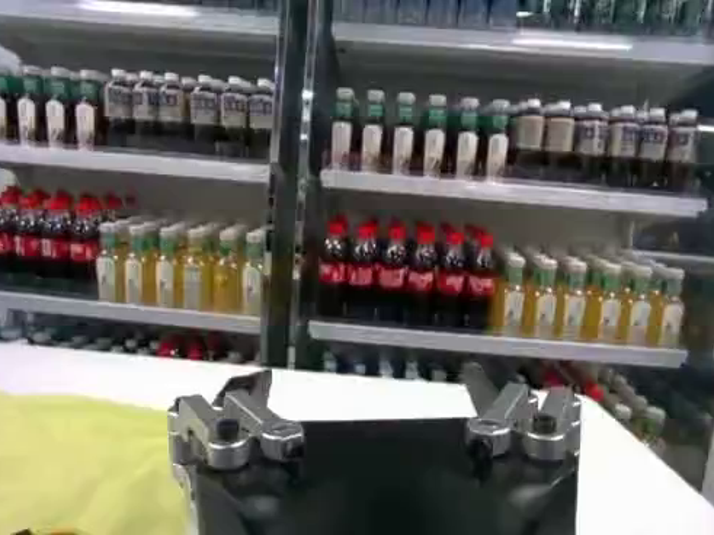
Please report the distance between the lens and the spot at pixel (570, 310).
1.13 meters.
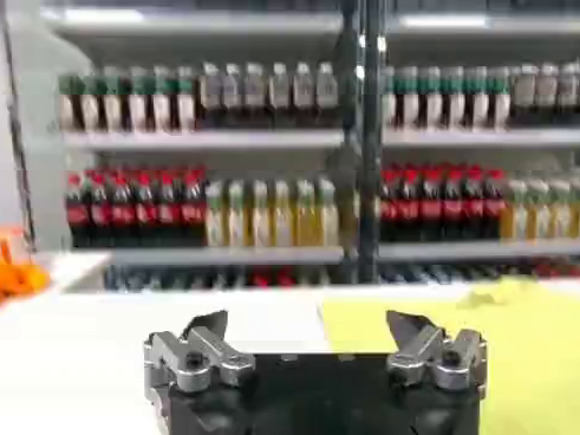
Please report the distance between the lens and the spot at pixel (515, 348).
0.49 meters.
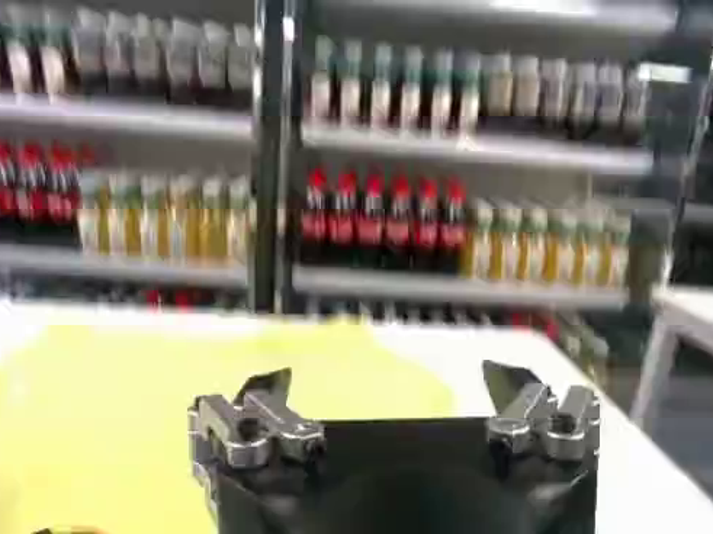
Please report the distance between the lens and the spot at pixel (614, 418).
0.40 meters.
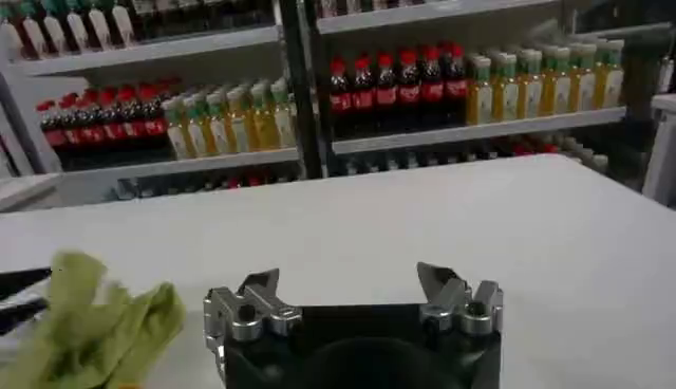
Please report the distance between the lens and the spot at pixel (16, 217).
0.66 meters.
